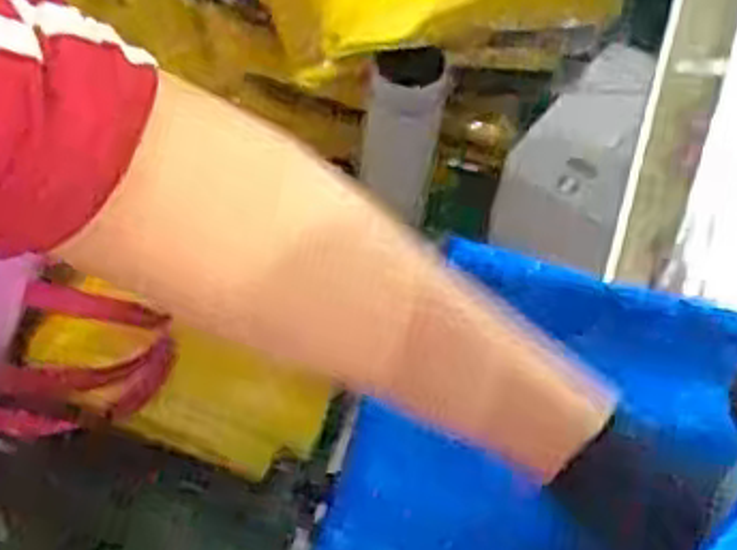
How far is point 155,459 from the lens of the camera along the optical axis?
92.1 centimetres

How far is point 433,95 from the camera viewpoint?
3.122 feet

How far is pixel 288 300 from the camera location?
1.401ft

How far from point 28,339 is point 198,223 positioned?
563 millimetres

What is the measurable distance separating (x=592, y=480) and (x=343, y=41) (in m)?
0.544

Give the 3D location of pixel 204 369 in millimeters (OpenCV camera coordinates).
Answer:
(-125, 72, 927)

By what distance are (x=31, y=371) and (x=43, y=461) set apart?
0.070 meters

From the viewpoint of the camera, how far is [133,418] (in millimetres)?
928

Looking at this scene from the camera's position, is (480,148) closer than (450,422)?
No

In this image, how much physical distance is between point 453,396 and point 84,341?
564mm

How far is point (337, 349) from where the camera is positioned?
43.3 centimetres

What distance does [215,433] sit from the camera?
92.2cm

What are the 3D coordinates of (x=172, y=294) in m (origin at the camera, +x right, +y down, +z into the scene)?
(-0.070, 0.007, 0.436)

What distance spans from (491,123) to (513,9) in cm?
16.0

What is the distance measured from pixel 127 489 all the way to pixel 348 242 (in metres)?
0.558

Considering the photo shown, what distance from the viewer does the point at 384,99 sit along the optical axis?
96.1 cm

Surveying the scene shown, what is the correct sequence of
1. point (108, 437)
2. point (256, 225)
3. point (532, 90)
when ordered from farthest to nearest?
1. point (532, 90)
2. point (108, 437)
3. point (256, 225)

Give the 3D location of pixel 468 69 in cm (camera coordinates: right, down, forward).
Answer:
(8.5, -17.5, 101.6)

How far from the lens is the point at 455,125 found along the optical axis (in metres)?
1.092

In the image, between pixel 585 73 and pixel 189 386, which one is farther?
pixel 585 73

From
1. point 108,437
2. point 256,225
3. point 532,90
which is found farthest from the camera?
point 532,90

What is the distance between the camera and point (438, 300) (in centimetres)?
42.0

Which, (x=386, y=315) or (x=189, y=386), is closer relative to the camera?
(x=386, y=315)
